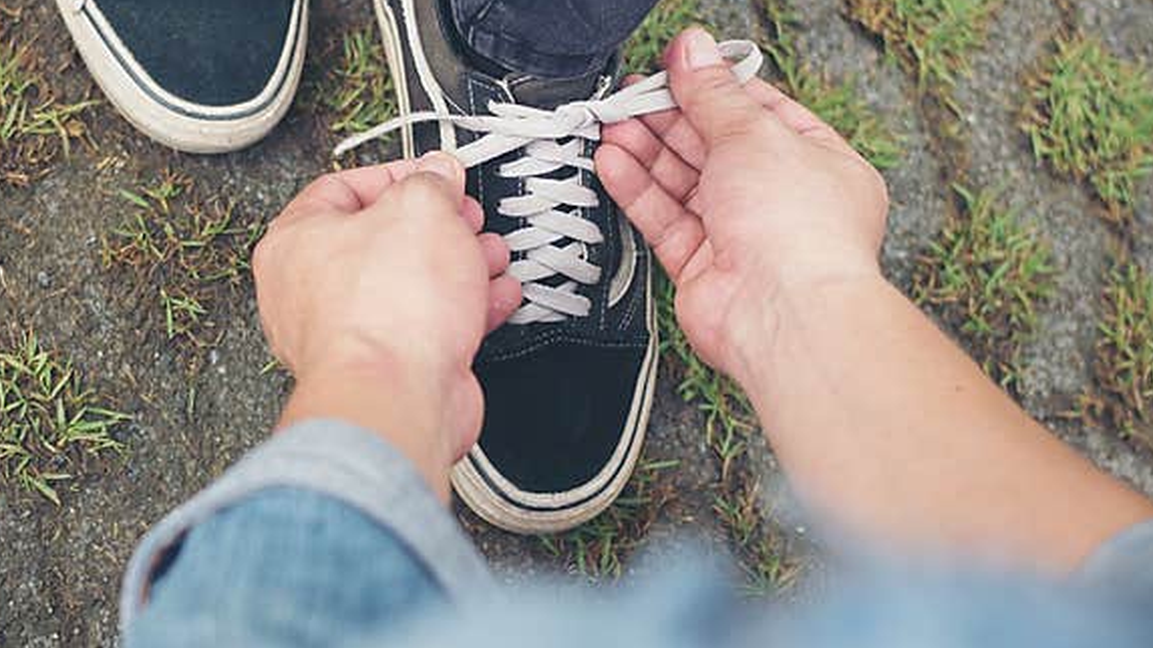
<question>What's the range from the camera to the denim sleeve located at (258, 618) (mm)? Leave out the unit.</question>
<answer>357</answer>
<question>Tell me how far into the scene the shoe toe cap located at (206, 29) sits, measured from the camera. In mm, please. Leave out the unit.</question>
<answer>628</answer>
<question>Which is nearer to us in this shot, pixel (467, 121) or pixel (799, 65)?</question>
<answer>pixel (467, 121)</answer>
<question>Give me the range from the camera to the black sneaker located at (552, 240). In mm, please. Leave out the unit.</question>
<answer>621</answer>
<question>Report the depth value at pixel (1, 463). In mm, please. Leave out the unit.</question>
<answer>629</answer>
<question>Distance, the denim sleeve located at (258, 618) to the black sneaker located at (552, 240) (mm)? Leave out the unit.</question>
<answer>308</answer>
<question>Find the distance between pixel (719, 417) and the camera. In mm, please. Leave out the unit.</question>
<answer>676</answer>
